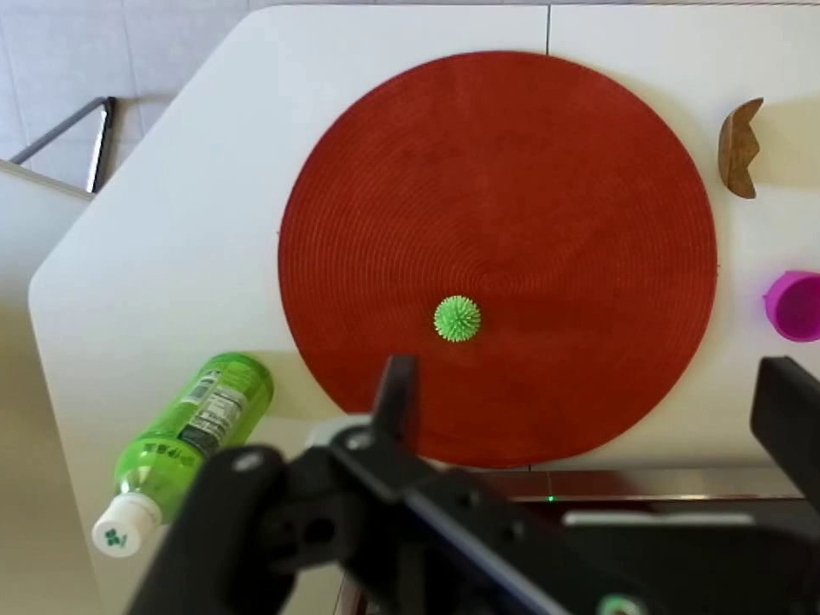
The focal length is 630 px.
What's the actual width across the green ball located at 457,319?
3.9 cm
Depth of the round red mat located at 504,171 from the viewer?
50.9 cm
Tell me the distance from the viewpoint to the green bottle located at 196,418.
46.4 cm
